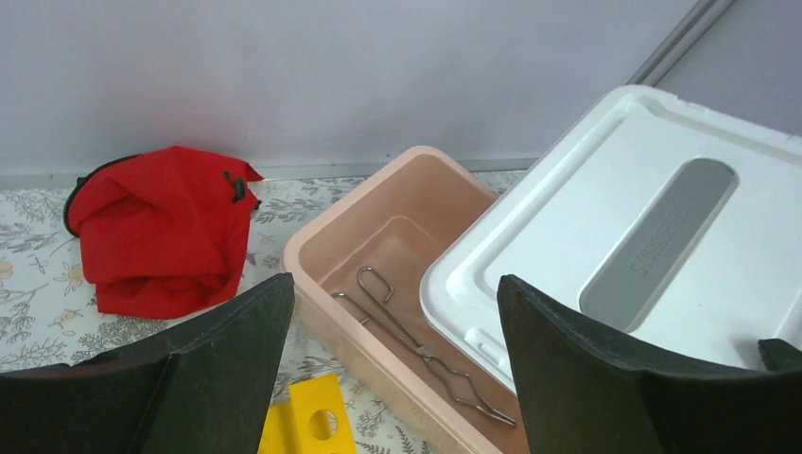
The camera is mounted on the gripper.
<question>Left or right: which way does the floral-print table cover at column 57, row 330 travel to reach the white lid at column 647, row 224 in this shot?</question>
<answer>right</answer>
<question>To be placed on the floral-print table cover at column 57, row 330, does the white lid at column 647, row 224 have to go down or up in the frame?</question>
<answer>down</answer>
